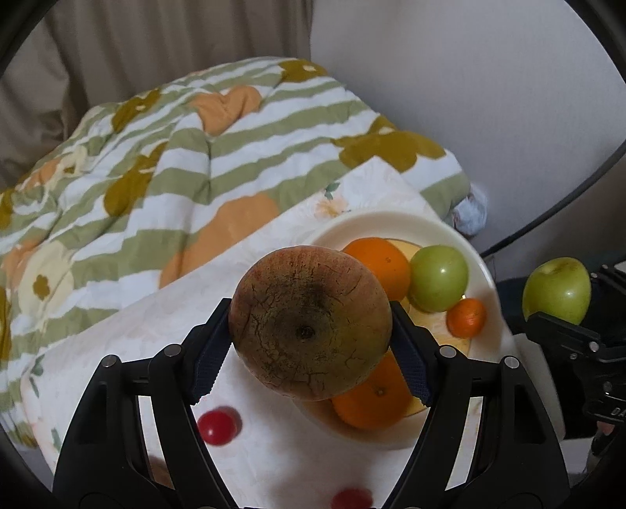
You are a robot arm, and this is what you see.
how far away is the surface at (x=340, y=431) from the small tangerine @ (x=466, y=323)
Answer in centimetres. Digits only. 12.9
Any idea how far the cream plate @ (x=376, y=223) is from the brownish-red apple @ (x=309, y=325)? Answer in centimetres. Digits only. 14.5
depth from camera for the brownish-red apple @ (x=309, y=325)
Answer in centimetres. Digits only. 8.1
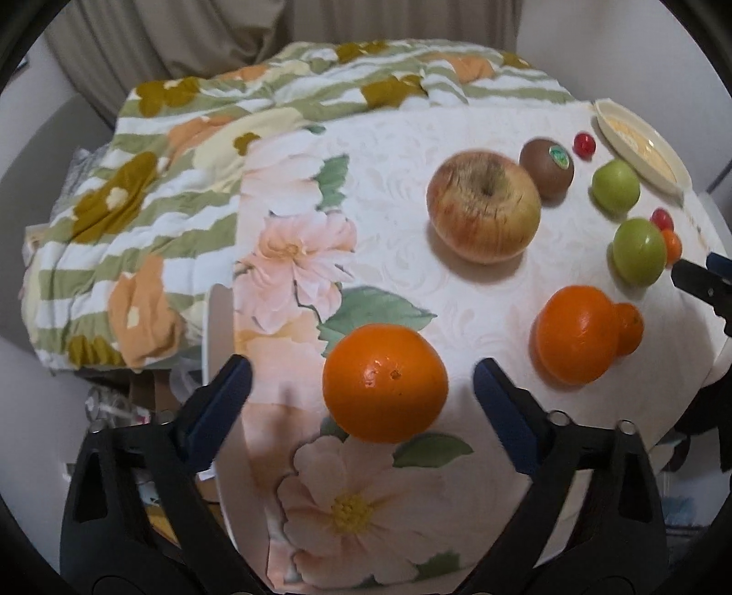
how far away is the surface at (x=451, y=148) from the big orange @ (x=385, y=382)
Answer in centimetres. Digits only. 22.5
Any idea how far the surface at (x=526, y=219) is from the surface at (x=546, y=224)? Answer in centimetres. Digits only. 8.3
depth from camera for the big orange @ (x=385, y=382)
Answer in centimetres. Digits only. 10.8
